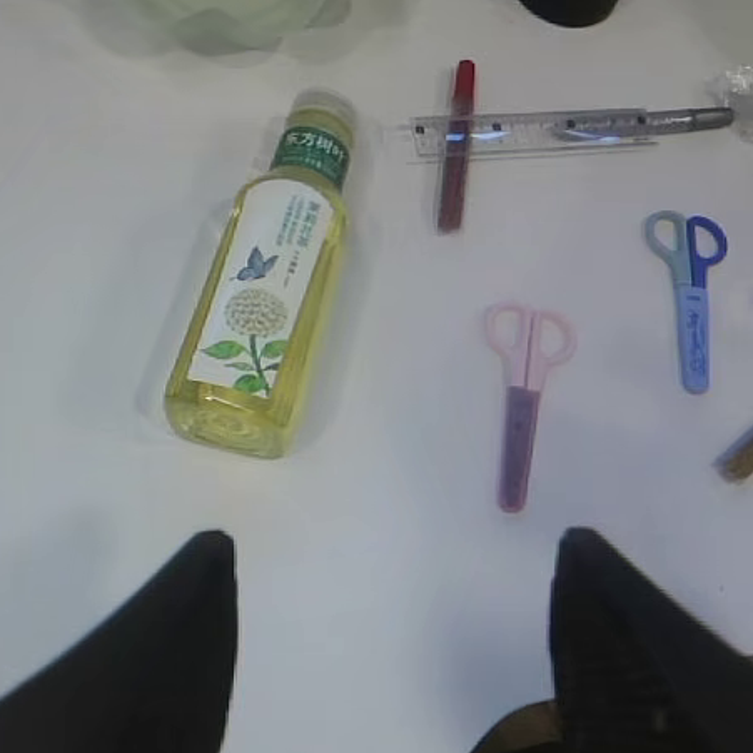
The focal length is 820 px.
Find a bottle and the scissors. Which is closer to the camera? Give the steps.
Bottle: pixel (239, 376), depth: about 36.7 cm
Scissors: pixel (525, 359), depth: about 46.4 cm
Compare the depths: 36.7 < 46.4
Answer: bottle
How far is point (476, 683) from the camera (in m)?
0.391
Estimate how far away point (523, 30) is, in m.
0.570
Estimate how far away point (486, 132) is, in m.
0.520
